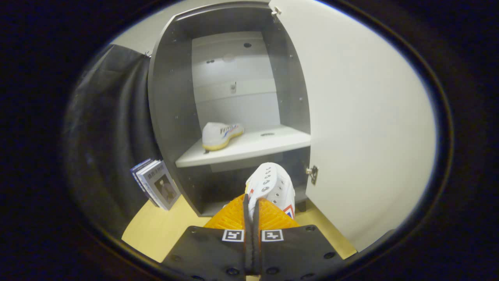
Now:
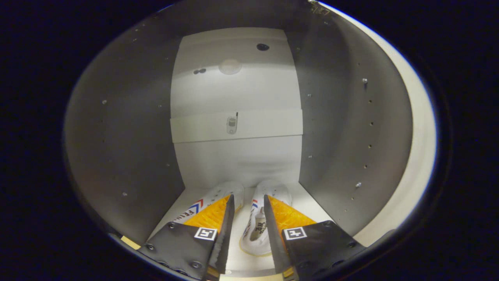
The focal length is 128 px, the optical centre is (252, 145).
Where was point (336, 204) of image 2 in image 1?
[297, 117]
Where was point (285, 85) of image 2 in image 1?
[262, 66]
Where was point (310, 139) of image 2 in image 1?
[279, 92]
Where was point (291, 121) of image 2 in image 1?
[267, 85]
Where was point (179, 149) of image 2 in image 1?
[200, 107]
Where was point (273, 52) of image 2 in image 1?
[254, 47]
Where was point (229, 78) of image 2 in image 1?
[229, 64]
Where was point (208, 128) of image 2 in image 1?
[219, 92]
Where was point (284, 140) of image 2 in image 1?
[265, 96]
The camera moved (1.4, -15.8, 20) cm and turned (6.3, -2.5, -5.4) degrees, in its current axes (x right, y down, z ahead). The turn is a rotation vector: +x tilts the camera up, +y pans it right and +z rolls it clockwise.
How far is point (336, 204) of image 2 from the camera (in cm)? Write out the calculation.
In image 1: (297, 117)
Lens distortion: too large to triangulate
Depth ≈ 16.1 cm
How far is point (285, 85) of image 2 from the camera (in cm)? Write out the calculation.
In image 1: (262, 66)
Lens distortion: too large to triangulate
Depth ≈ 28.6 cm
